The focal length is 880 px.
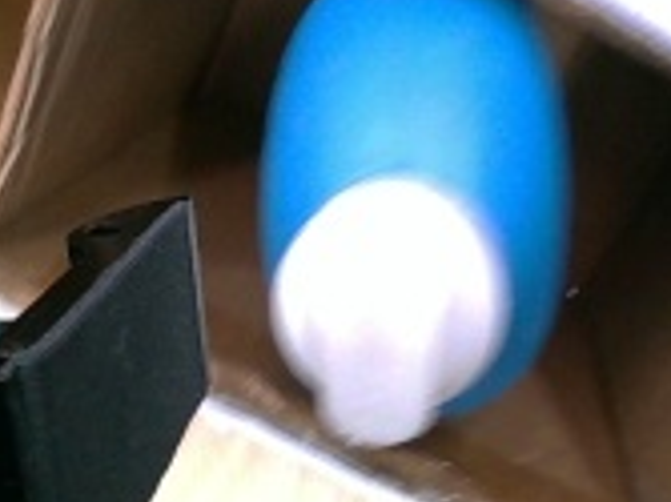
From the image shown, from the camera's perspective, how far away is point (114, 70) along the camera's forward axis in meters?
0.195

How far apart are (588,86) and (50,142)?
19.2cm

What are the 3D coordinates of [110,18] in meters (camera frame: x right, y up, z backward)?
(-0.043, 0.045, -0.175)

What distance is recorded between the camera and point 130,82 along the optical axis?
0.211 m

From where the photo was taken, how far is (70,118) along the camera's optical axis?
178 mm

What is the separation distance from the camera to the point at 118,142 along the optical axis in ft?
0.739

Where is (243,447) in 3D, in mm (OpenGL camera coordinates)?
(-36, -80, -364)

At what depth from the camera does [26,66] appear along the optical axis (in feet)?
0.483

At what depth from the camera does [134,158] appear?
0.235 metres

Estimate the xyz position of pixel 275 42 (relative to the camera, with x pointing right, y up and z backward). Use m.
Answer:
(-0.020, 0.072, -0.304)

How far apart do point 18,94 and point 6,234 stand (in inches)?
1.29

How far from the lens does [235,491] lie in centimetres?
37.4

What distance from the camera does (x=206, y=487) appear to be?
0.375 meters

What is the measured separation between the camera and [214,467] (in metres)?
0.371
